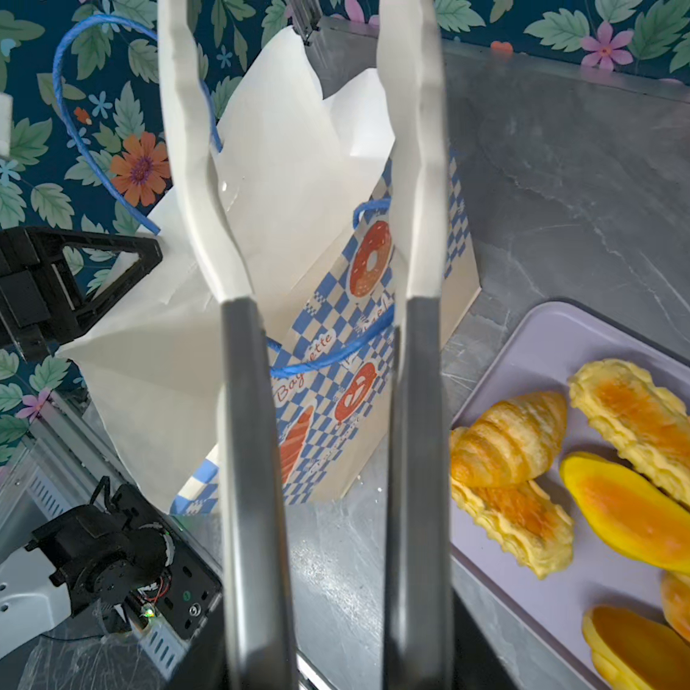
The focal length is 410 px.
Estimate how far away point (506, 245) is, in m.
0.481
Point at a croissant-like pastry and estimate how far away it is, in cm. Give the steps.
Location: (633, 409)
Edge pixels: (632, 463), (685, 408)
Apparent span = √((685 - 632)² + (463 - 408)²) = 76 px
Real span ≈ 6.4 cm
Distance = focal length × real span / apparent span = 410 × 6.4 / 76 = 34.5 cm
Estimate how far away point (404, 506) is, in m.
0.062
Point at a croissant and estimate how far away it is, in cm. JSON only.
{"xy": [511, 443], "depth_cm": 35.6}
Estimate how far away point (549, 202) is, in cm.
47.9
